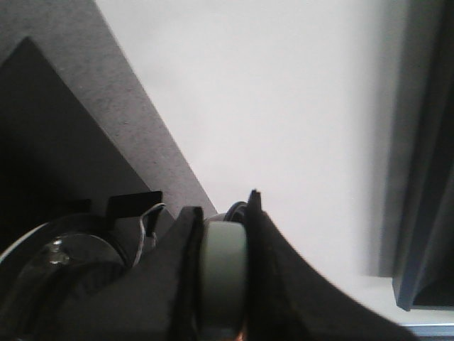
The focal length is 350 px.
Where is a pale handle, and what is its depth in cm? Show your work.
Location: (223, 277)
Edge pixels: (199, 280), (247, 281)
Size in pixels = √((247 − 199)² + (281 − 280)²) = 48 px
Actual size ≈ 1.3 cm
Distance from the camera = focal length × actual size / size in pixels = 350 × 1.3 / 48 = 9.5 cm
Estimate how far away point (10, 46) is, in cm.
23.9
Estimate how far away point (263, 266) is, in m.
0.090
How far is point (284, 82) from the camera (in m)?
0.385
